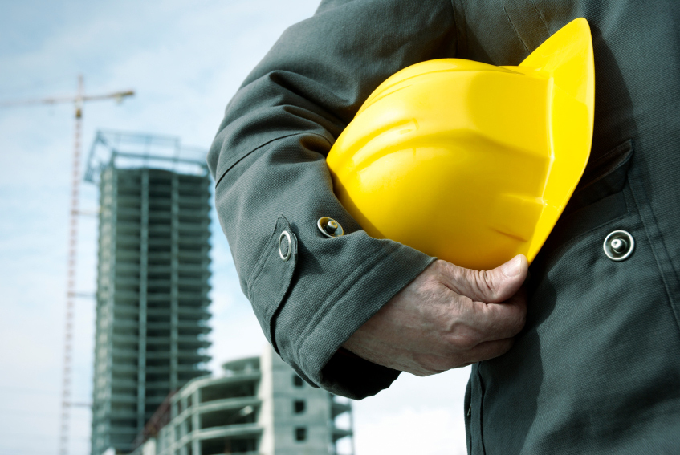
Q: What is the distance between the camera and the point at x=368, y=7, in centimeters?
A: ~88.1 cm
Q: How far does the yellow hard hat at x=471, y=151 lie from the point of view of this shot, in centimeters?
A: ~72.7 cm
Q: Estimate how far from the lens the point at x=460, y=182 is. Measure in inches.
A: ~28.6 in
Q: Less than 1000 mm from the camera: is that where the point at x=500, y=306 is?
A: yes
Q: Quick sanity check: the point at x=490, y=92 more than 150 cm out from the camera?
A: no
